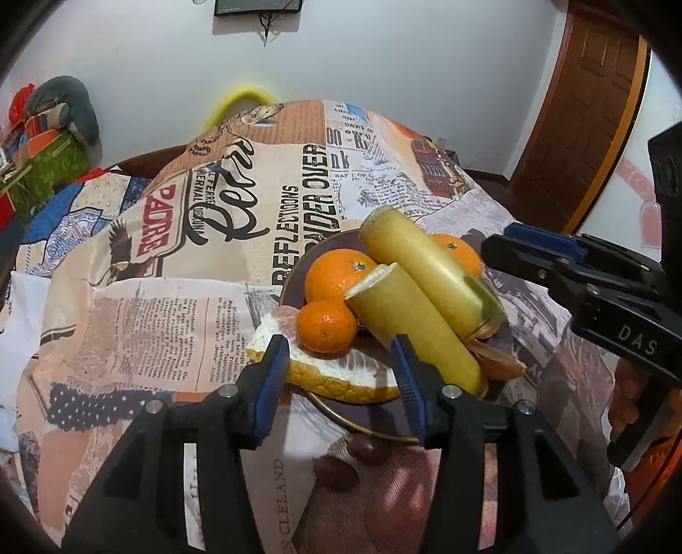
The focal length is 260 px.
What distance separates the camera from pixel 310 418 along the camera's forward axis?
145 millimetres

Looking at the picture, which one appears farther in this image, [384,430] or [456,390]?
[384,430]

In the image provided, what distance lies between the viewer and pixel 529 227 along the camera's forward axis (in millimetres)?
137

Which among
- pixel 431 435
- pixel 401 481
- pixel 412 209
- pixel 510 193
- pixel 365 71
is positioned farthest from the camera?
pixel 510 193

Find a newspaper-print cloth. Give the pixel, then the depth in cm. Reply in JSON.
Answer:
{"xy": [179, 307], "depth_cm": 16.9}

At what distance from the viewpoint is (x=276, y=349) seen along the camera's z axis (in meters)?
0.106

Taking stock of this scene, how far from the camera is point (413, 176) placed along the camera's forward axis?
410 mm

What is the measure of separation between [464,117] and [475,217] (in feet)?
5.415

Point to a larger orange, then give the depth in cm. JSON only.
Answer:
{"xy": [337, 277], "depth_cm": 16.4}

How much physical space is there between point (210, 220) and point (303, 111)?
0.365 meters

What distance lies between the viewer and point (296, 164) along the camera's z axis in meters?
0.395

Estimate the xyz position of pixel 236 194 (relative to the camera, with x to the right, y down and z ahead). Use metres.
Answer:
(-0.144, -0.110, 0.327)

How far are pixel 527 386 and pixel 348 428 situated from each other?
15.9 centimetres

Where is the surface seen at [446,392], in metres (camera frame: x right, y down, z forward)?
(0.034, 0.038, 0.075)

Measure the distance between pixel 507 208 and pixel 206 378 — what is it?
2.208m

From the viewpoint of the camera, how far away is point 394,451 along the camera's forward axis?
0.135 meters

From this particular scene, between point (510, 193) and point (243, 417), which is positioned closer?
point (243, 417)

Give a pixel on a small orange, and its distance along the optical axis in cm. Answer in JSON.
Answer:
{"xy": [326, 326], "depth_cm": 13.2}

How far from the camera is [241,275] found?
206 mm

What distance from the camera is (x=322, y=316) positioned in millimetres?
134
